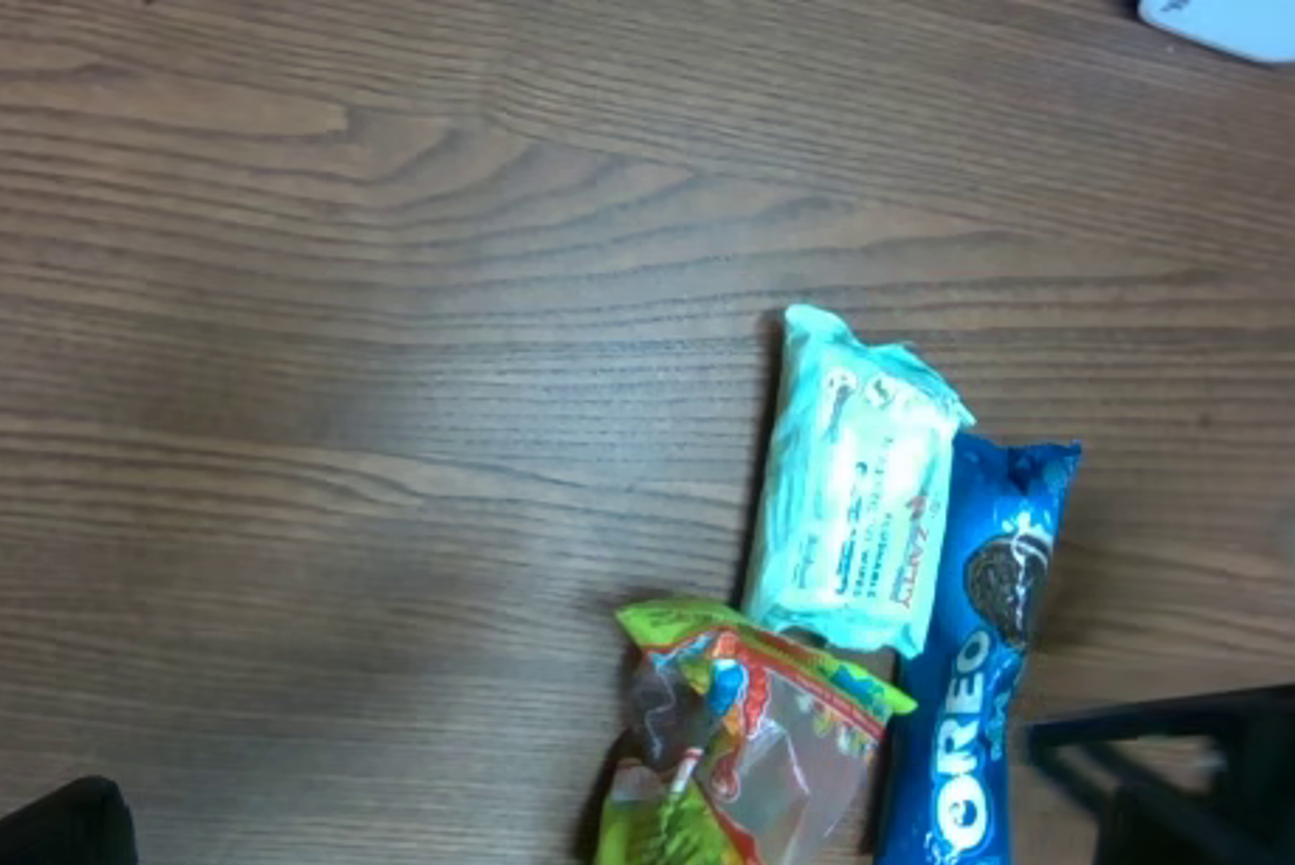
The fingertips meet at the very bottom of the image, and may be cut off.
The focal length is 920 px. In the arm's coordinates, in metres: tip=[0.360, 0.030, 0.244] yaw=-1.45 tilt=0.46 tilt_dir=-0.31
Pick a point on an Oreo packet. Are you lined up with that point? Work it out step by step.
Oreo packet: at (944, 826)
Where the gripper would land: (458, 573)
Gap right in the image ≈ 0.185 m
Gap up in the image ≈ -0.097 m
Image right, in the arm's axes = (cos(yaw), sin(yaw)) = (cos(-1.45), sin(-1.45)) = (0.121, -0.993)
Image up, in the arm's axes = (-sin(yaw), cos(yaw)) = (0.993, 0.121)
Move = gap right · image right + gap up · image up = 0.185 · (0.121, -0.993) + (-0.097) · (0.993, 0.121) = (-0.074, -0.195) m
Goal = tip + move = (0.360, 0.030) + (-0.074, -0.195) = (0.286, -0.165) m
Length of the move = √((-0.074)² + (-0.195)²) = 0.209 m
Lined up (within 0.02 m)? 0.209 ≥ 0.02, so no
